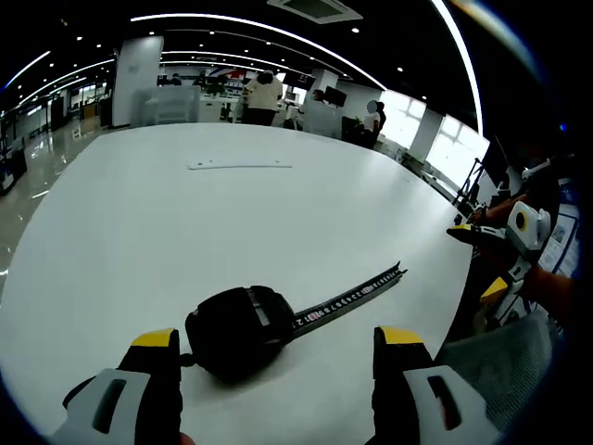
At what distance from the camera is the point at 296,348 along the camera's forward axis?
18.1 centimetres

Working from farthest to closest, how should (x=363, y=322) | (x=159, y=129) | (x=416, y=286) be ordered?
(x=159, y=129) > (x=416, y=286) > (x=363, y=322)

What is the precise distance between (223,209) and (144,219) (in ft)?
0.454

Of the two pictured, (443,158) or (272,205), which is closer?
(272,205)

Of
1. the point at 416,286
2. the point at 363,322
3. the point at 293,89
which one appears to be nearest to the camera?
the point at 363,322

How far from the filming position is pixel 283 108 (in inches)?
119.58

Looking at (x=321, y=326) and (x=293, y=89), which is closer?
(x=321, y=326)

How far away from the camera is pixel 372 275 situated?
292 mm

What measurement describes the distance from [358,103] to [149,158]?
7069 millimetres

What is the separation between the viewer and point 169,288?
19.1 centimetres

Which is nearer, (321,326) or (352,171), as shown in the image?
(321,326)

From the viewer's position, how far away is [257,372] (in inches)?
6.00

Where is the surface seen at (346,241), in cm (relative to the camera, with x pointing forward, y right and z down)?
(34.5, 11.2, 1.2)

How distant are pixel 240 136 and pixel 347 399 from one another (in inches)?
32.43

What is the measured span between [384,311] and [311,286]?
11.6 cm

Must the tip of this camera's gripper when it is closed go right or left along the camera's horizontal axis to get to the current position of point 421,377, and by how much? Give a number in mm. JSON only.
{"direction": "right", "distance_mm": 51}

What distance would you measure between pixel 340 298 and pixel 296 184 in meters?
0.314

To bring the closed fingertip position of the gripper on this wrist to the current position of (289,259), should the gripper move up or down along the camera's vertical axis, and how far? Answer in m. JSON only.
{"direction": "up", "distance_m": 0.024}

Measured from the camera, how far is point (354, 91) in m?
5.254

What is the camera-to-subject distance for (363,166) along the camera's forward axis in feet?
2.773

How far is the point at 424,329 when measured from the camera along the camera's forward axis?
22.7 centimetres

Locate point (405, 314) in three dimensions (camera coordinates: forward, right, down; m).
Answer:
(0.244, 0.186, 0.123)

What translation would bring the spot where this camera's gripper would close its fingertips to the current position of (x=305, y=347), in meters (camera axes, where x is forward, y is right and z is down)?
(0.068, 0.018, 0.060)

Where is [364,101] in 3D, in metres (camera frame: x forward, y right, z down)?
(5.076, 2.663, -4.440)

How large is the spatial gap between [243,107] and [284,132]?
2.081 metres

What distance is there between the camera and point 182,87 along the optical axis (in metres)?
0.864

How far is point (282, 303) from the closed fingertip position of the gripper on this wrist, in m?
0.025
